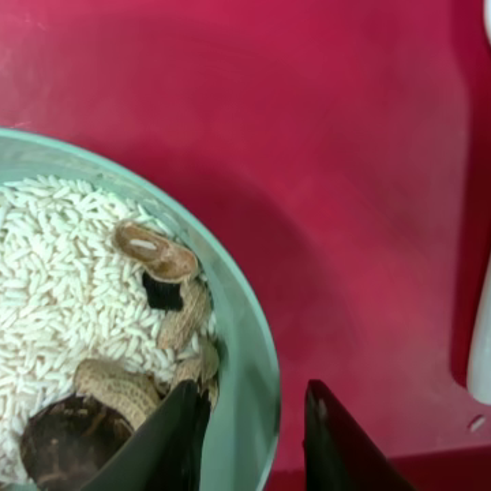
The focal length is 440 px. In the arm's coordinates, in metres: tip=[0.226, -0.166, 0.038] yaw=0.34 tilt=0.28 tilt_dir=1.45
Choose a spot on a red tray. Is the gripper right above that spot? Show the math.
Red tray: at (307, 113)
Going straight down, the gripper lands at: (245, 371)
Offset right in the image ≈ 0.022 m
Offset up in the image ≈ 0.064 m
Image right, in the arm's axes = (cos(yaw), sin(yaw)) = (cos(0.34), sin(0.34)) = (0.943, 0.333)
Image up, in the arm's axes = (-sin(yaw), cos(yaw)) = (-0.333, 0.943)
Move = offset right * image right + offset up * image up = 0.022 * (0.943, 0.333) + 0.064 * (-0.333, 0.943) = (-0.001, 0.068) m
Target = tip + move = (0.226, -0.166) + (-0.001, 0.068) = (0.225, -0.098) m
Distance to move = sqrt((-0.001)^2 + 0.068^2) = 0.068 m
Lined up (within 0.02 m)? 0.068 >= 0.02, so no
